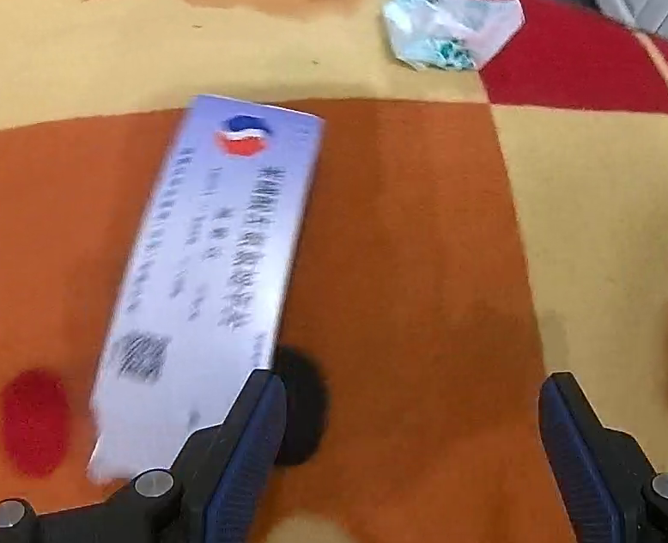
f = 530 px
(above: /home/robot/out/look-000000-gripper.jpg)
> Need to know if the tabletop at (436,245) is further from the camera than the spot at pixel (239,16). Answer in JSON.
{"value": false}
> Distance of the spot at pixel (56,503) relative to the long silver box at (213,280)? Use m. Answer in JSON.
{"value_m": 0.081}
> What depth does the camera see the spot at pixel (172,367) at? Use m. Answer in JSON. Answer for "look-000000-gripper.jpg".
{"value_m": 0.130}
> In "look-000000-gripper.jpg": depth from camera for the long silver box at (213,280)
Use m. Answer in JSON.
{"value_m": 0.141}
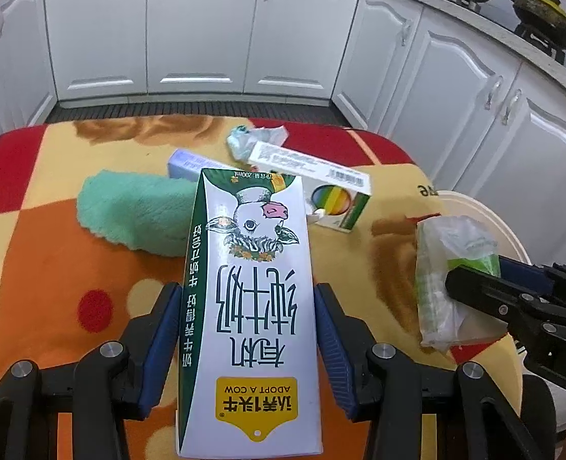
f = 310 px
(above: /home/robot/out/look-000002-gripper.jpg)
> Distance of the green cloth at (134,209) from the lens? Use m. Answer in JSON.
{"value_m": 0.198}
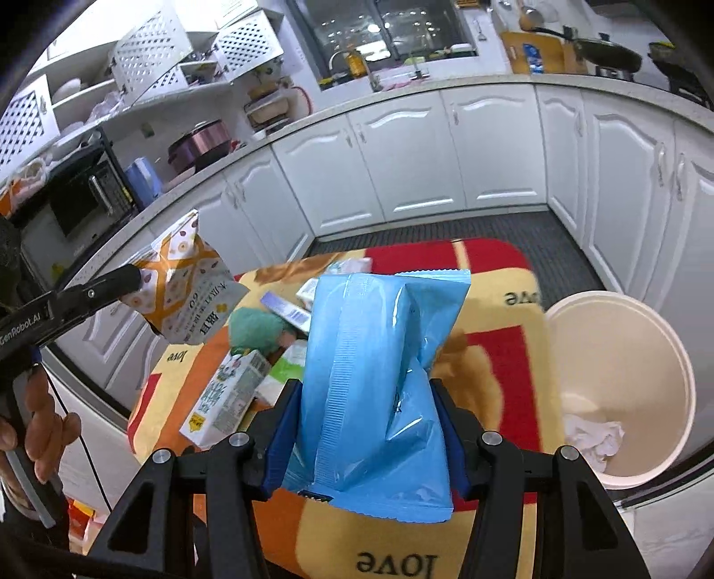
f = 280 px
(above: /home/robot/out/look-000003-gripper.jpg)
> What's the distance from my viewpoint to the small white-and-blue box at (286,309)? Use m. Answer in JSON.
{"value_m": 0.286}
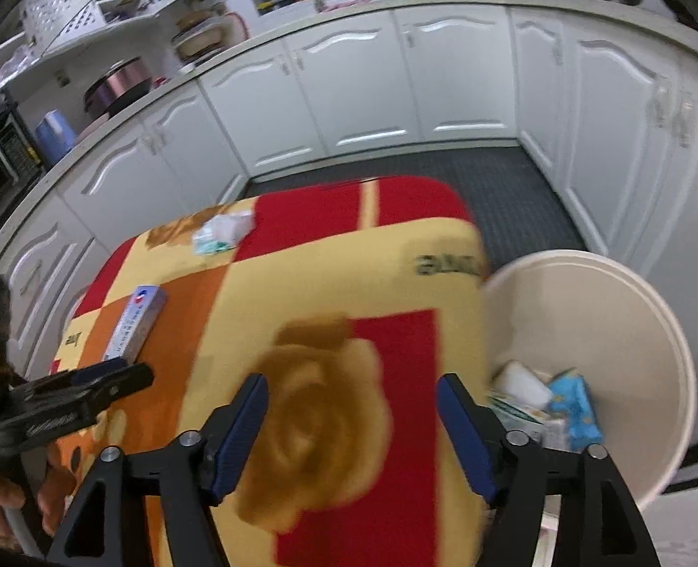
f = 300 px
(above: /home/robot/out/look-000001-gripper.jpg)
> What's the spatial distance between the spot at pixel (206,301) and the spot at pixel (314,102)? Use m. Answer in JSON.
{"value_m": 1.215}
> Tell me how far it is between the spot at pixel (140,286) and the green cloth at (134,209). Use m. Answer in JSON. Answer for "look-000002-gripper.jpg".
{"value_m": 0.054}
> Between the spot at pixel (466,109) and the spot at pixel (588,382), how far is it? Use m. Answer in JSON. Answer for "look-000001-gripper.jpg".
{"value_m": 1.191}
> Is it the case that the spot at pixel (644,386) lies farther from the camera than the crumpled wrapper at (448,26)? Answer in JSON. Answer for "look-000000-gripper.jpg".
{"value": false}
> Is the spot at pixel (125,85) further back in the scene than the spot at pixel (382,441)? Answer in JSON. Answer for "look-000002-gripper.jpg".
{"value": true}
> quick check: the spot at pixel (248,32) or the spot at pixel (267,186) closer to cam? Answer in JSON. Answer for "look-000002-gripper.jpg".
{"value": "spot at pixel (267,186)"}
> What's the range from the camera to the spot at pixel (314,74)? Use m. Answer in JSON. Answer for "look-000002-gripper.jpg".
{"value_m": 1.409}
